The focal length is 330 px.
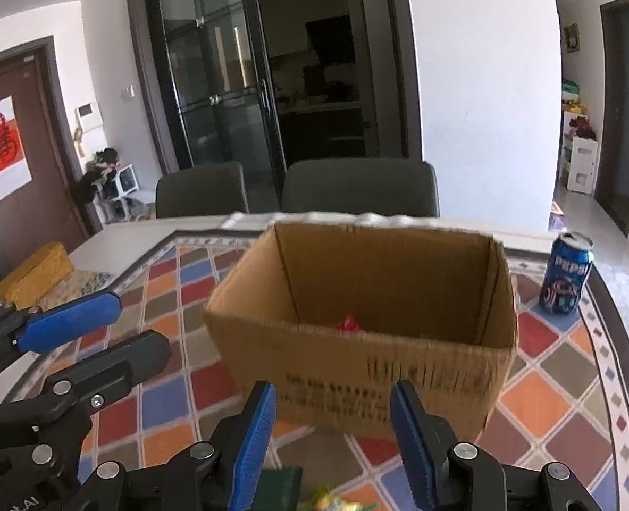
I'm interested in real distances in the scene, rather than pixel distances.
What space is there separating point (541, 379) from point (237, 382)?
326 mm

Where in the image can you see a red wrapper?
(348, 324)

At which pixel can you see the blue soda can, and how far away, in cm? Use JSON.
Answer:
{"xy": [566, 275], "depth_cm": 32.4}

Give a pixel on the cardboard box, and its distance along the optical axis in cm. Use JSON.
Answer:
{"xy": [371, 344], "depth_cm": 19.0}

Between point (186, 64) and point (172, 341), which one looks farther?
point (186, 64)

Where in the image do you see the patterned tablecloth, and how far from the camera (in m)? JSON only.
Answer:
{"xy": [549, 392], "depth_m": 0.265}

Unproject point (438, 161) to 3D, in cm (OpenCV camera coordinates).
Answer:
(51.3, -41.1, 128.1)

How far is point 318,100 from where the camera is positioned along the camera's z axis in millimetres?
2630

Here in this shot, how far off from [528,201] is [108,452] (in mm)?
1560

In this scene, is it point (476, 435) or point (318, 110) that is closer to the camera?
point (476, 435)

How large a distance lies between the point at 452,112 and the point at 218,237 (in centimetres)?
102.2

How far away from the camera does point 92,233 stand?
2032mm

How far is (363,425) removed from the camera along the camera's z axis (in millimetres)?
253

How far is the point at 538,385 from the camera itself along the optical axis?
10.88 inches

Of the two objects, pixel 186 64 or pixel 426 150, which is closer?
pixel 426 150

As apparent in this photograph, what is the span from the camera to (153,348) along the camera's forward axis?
0.355ft

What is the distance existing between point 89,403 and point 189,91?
2022 millimetres

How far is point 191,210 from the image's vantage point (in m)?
0.993

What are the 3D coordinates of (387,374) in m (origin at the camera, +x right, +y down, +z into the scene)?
(0.048, 0.077, 0.200)

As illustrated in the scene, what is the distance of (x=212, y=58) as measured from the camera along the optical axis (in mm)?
1523

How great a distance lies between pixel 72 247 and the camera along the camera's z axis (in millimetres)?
1932
